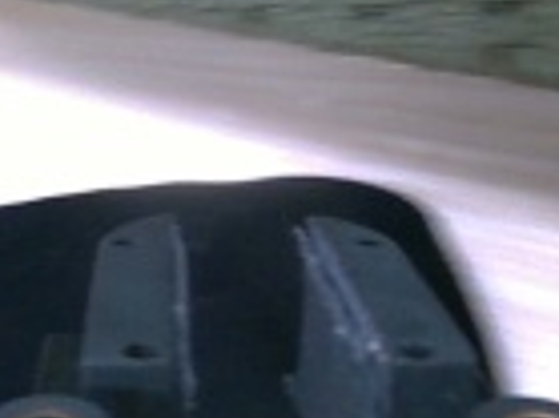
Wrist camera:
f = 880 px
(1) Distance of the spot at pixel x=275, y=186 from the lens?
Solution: 16.9 centimeters
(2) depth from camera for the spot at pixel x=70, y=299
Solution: 16.8 centimeters
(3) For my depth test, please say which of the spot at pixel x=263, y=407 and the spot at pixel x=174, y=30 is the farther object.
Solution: The spot at pixel x=174, y=30
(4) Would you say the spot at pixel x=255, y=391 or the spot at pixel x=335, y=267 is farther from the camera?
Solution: The spot at pixel x=255, y=391
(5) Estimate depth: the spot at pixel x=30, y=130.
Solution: 20.1 centimeters
